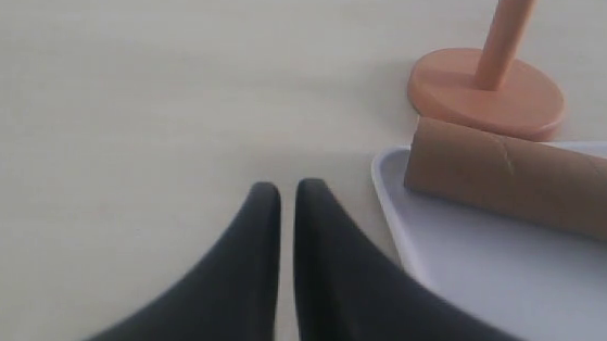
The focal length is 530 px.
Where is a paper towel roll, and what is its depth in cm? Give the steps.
Location: (561, 189)
Edge pixels: (519, 217), (537, 144)
Apparent span = √((537 − 519)² + (217 − 144)²) = 75 px
Real span ≈ 4.9 cm
Depth = focal length × real span / apparent span = 530 × 4.9 / 75 = 34.6 cm
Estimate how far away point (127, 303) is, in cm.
29.3
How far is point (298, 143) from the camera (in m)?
0.414
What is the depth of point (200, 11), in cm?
59.9
